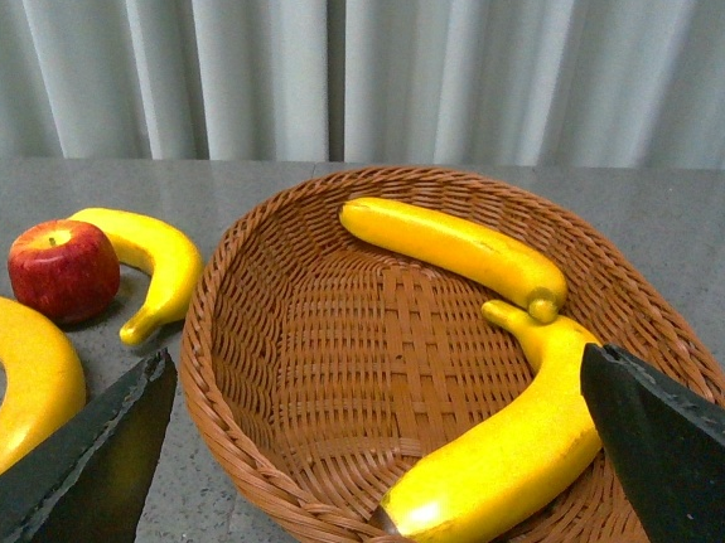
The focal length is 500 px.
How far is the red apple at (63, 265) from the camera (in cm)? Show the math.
True span ≈ 7.6 cm
Edges: (63, 219), (63, 323)
Span in the image = 323 - 219 = 104 px
Distance = focal length · true span / span in the image = 500 · 7.6 / 104 = 36.5 cm
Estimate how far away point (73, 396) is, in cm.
27.2
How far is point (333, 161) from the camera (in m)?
0.68
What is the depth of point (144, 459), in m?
0.09
